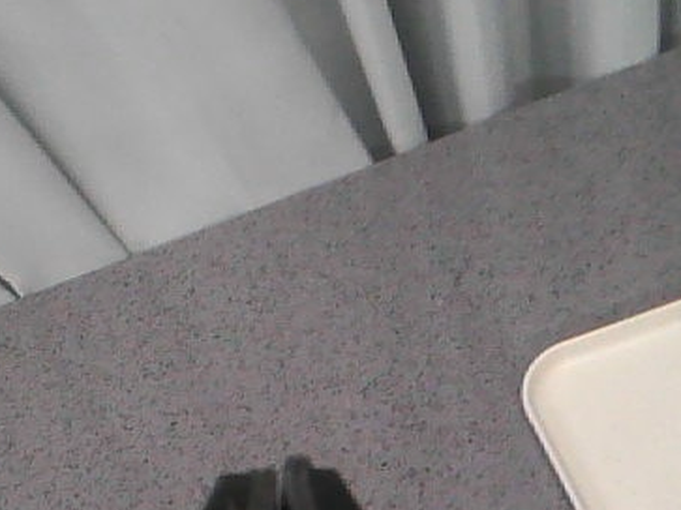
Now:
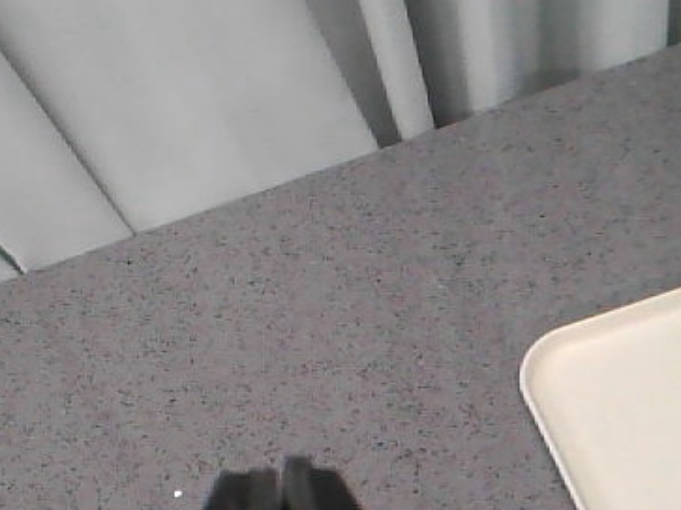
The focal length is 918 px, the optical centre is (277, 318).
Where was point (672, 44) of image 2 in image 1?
[665, 50]
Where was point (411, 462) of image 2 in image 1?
[415, 482]
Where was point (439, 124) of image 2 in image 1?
[433, 137]
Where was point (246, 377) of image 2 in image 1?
[247, 399]
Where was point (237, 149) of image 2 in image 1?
[231, 167]
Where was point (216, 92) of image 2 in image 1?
[209, 112]
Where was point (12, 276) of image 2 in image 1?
[9, 301]
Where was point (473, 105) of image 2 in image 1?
[466, 117]
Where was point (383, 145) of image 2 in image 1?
[377, 159]
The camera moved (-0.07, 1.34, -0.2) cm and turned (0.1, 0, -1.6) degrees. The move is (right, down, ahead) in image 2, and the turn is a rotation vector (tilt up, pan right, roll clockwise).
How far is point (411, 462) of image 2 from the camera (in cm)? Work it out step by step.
Same point in image 1: (415, 482)
Lens distortion: small
Without the rotation = (415, 482) rotated by (-0.1, 0, 1.6) degrees = (410, 487)
Disparity in y = 487 - 462 = 25 px
Pixels from centre = 487 - 318 = 169 px
Depth = (focal length * move down - pixels from centre * move ahead) / disparity = (918 * 1.34 - 169 * (-0.2)) / 25 = (1230.12 - (-33.8)) / 25 = 1263.92 / 25 = 50.6 cm
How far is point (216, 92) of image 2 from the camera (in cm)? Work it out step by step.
Same point in image 1: (209, 112)
Lens distortion: small
Without the rotation = (209, 112) rotated by (-0.1, 0, 1.6) degrees = (215, 112)
Disparity in y = 112 - 92 = 20 px
Pixels from centre = 112 - 318 = -206 px
Depth = (focal length * move down - pixels from centre * move ahead) / disparity = (918 * 1.34 - (-206) * (-0.2)) / 20 = (1230.12 - 41.2) / 20 = 1188.92 / 20 = 59.4 cm
